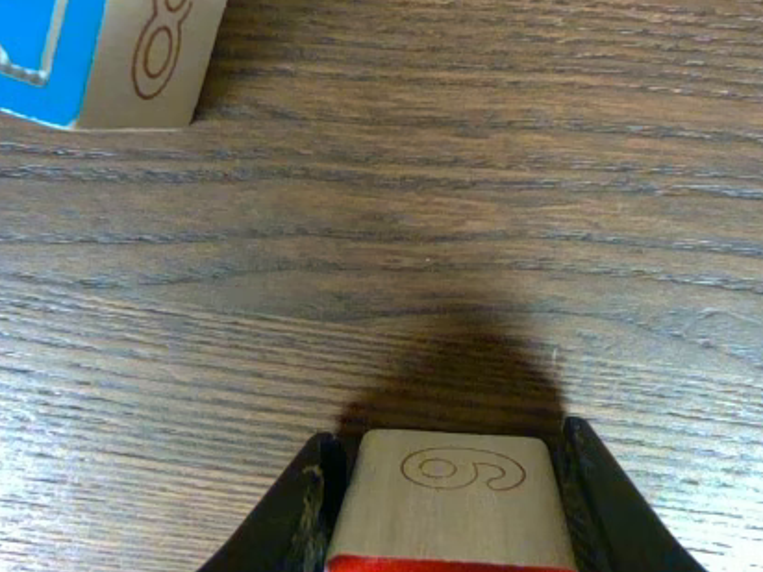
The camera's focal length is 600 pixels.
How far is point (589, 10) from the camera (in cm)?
8.8
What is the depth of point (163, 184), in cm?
9.2
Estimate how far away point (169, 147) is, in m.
0.091
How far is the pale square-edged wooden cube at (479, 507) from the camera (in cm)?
7.9
